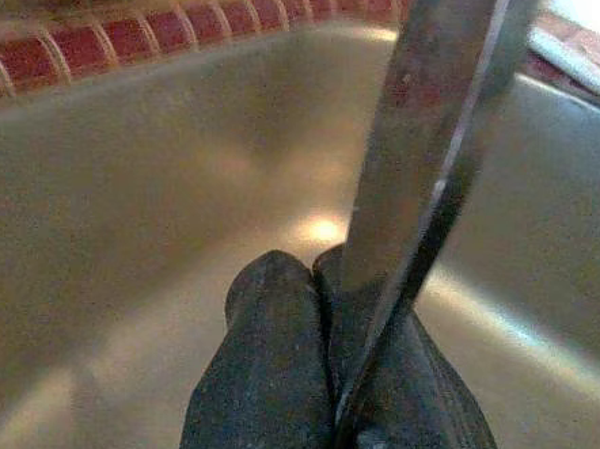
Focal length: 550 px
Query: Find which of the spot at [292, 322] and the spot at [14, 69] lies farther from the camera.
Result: the spot at [14, 69]
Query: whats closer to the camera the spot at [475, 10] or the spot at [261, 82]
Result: the spot at [475, 10]
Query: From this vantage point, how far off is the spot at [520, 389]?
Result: 30.0 centimeters
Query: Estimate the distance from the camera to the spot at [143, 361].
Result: 24.5 centimeters
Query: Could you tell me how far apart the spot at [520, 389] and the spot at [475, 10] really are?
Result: 27.9 centimeters
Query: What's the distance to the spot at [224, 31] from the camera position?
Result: 22.0 centimeters
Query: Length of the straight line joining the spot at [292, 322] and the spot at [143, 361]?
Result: 19.5 centimeters
